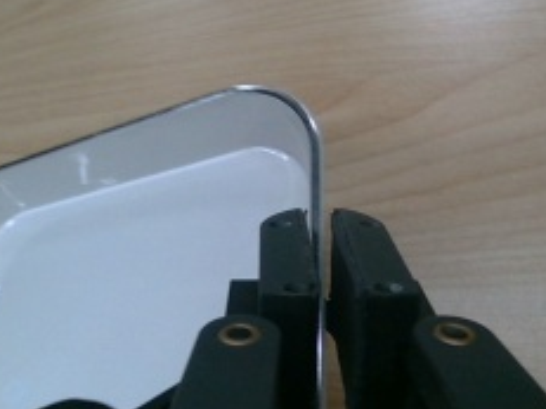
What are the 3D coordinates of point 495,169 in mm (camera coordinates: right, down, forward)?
(69, -11, 158)

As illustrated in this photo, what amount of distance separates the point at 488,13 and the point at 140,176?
141mm

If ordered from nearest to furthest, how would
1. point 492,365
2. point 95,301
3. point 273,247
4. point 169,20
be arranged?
point 492,365 < point 273,247 < point 95,301 < point 169,20

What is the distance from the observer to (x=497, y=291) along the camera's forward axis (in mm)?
139

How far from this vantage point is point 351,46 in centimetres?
20.5

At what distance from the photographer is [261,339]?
6.6 centimetres

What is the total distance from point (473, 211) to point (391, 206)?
0.97 inches

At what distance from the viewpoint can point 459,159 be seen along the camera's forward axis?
164 millimetres

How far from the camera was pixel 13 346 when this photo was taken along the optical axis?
0.17 m

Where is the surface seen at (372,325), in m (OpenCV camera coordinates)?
(0.014, 0.017, 0.072)

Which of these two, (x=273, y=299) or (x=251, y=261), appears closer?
(x=273, y=299)

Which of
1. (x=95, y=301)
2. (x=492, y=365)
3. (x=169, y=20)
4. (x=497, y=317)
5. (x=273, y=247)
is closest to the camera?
(x=492, y=365)

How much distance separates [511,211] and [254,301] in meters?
0.10

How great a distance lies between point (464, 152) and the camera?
165 mm

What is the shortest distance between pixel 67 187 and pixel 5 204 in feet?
0.09

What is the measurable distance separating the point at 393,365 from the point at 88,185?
0.15 metres

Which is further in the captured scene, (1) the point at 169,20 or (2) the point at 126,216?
(1) the point at 169,20

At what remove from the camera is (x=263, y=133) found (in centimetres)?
16.4

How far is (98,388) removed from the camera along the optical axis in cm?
14.5

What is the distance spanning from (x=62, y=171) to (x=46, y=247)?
2.8cm

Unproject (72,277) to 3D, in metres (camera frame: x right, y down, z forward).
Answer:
(-0.069, 0.025, 0.176)

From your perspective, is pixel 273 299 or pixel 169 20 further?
pixel 169 20

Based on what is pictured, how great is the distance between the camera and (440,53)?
0.619 ft
